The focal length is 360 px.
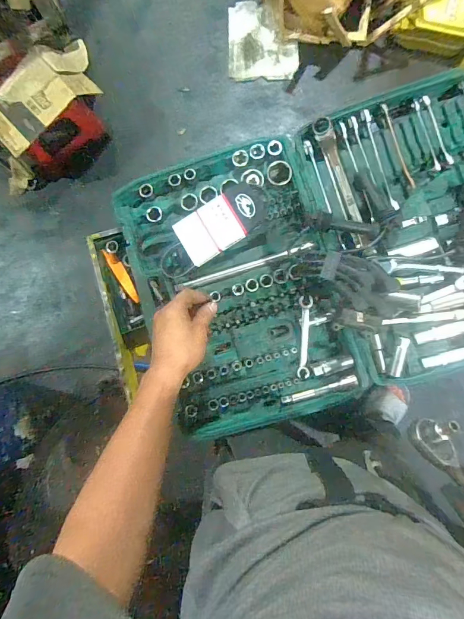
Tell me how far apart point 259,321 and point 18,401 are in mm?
1108

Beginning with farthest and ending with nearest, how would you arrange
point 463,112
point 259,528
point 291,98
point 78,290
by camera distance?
point 78,290, point 291,98, point 463,112, point 259,528

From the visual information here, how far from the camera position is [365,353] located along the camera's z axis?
0.60 metres

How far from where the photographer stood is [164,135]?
150.3cm

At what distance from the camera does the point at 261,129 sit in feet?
4.64

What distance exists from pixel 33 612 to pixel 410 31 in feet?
5.90

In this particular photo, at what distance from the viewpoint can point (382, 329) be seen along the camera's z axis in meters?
0.61

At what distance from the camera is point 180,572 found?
37.7 centimetres

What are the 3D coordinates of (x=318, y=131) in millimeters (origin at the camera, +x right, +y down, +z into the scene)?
(146, -306, 612)

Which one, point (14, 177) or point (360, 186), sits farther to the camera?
point (14, 177)

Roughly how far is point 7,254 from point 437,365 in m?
1.59

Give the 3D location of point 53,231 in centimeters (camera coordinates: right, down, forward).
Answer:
(-78.0, -34.0, 151.5)

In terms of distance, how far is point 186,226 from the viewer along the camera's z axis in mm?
583

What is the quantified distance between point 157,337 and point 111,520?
0.710ft

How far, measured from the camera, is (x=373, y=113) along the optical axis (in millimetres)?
614

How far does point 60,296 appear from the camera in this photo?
1.57m

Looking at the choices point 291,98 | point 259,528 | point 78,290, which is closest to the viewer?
point 259,528

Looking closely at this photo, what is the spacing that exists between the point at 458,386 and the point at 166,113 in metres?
1.58

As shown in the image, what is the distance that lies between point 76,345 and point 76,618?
147.9 centimetres

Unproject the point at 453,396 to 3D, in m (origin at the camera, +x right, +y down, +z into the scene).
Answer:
(0.798, 0.312, 1.360)

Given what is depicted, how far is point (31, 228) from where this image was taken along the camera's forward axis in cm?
148.2

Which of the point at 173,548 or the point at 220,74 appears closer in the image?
the point at 173,548

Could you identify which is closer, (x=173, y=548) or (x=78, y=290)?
(x=173, y=548)
